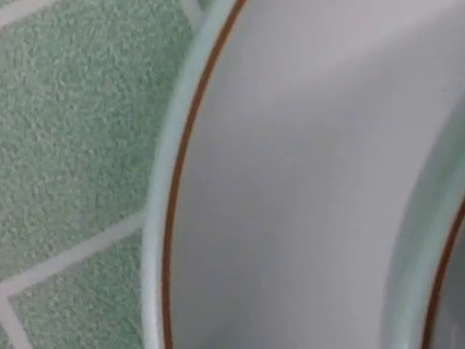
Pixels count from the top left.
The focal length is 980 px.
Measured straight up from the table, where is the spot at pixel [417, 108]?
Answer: 0.000m.
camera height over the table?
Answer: 0.147m.
